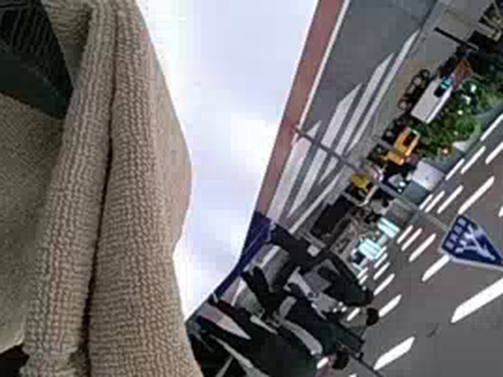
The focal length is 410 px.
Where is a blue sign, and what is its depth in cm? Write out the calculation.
Location: (468, 246)
Opposite edges: (450, 229), (497, 268)
Apparent size = √((497 - 450)² + (268 - 229)²) = 61 px
True size ≈ 44.4 cm
Depth = focal length · true size / apparent size = 410 · 44.4 / 61 = 298.4 cm
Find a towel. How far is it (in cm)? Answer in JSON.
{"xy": [81, 278], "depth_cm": 14.6}
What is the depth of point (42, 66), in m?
0.149
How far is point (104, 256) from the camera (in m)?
0.150
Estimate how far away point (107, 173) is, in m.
0.161
